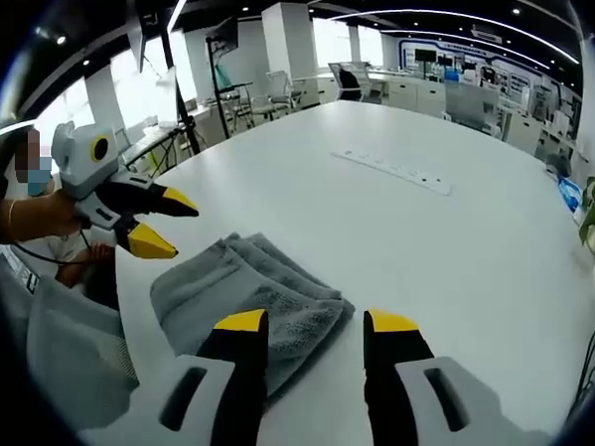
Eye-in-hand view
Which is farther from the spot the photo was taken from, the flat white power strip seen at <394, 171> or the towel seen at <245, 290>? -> The flat white power strip.
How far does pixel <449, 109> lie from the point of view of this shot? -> 57.6 inches.
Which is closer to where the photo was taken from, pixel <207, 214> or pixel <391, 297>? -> Pixel <391, 297>.
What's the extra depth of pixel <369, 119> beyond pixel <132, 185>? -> 19.8 inches.
